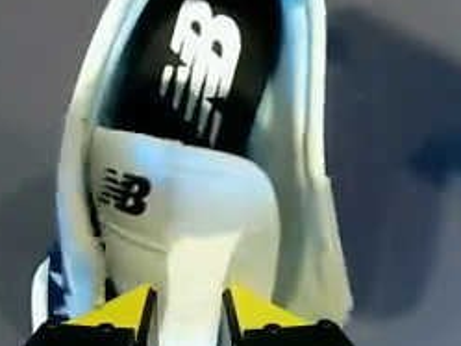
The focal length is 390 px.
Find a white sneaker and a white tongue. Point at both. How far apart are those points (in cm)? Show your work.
White sneaker: pixel (191, 165), depth ~ 10.2 cm
White tongue: pixel (187, 211), depth ~ 10.3 cm
Gap across the image ~ 1.2 cm
Depth gap = 10.3 - 10.2 = 0.1 cm
Distance = sqrt(gap across the image**2 + depth gap**2) = sqrt(1.2**2 + 0.1**2) = 1.2 cm
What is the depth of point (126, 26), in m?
0.12
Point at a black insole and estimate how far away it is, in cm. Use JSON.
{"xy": [204, 45], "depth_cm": 15.8}
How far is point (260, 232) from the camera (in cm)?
10.4
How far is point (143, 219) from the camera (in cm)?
10.4
